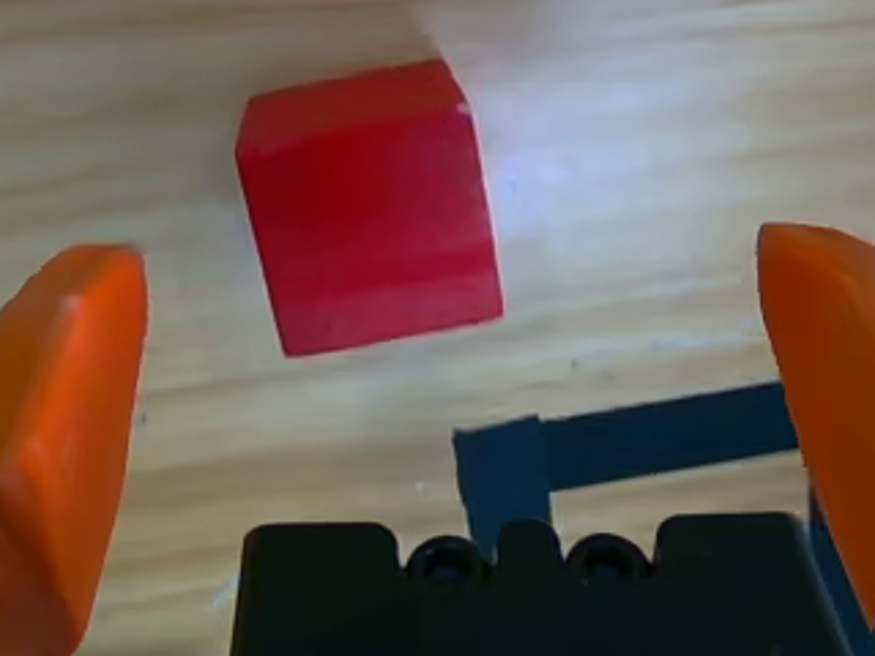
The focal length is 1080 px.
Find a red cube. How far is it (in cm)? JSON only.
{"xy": [356, 165], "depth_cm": 18.0}
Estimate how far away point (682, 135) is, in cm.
22.4
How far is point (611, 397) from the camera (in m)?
0.245
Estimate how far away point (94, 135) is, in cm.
21.6
